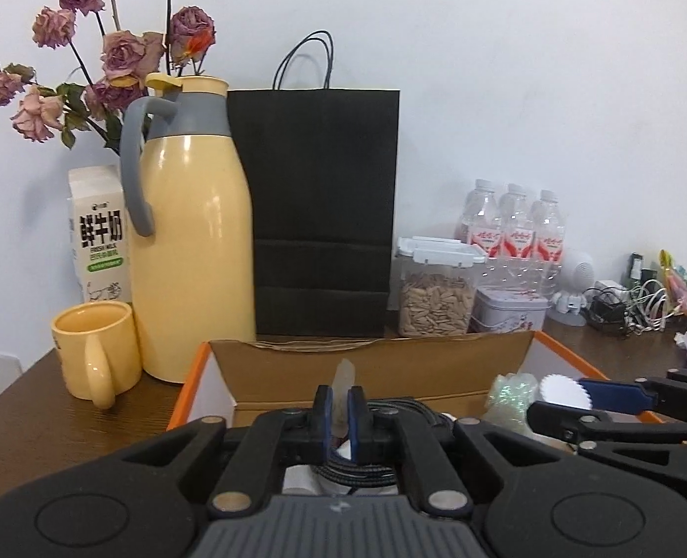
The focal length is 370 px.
<question>Say whether pixel (63,91) is located less than 80 centimeters from the camera that shot this.</question>
<answer>yes</answer>
<question>Which is more close to camera, pixel (188,90) or pixel (477,262)?</question>
<answer>pixel (188,90)</answer>
<question>For this image, determine the depth of pixel (166,54). Give it in cm. A rough figure will do.</question>
<answer>33</answer>
